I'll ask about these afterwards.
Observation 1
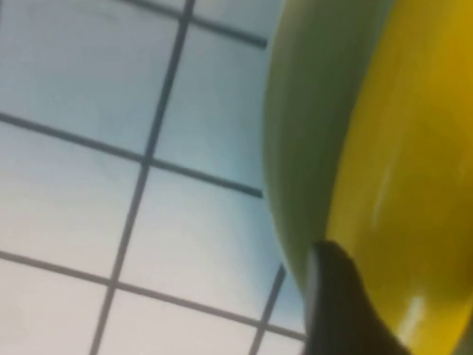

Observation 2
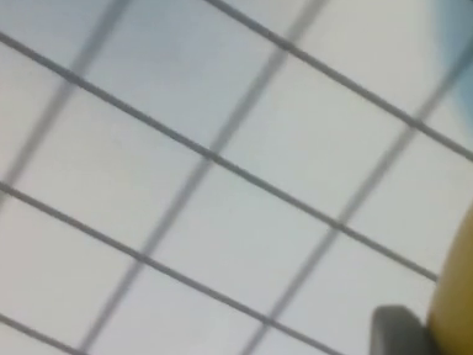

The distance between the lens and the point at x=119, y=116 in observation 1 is 16.7 cm.
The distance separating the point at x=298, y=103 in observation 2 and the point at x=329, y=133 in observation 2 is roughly 1.4 cm.
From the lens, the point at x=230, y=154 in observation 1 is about 17.3 cm away.
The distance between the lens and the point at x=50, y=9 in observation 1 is 15.7 cm.
